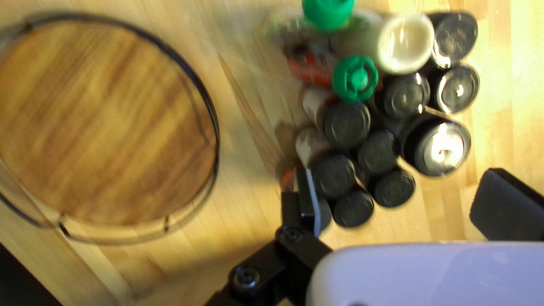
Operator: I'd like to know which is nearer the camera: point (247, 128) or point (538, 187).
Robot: Point (247, 128).
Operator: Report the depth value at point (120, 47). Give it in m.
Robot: 0.290 m.
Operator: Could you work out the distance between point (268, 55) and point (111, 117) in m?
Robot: 0.183 m.
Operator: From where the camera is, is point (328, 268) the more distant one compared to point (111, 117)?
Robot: No.
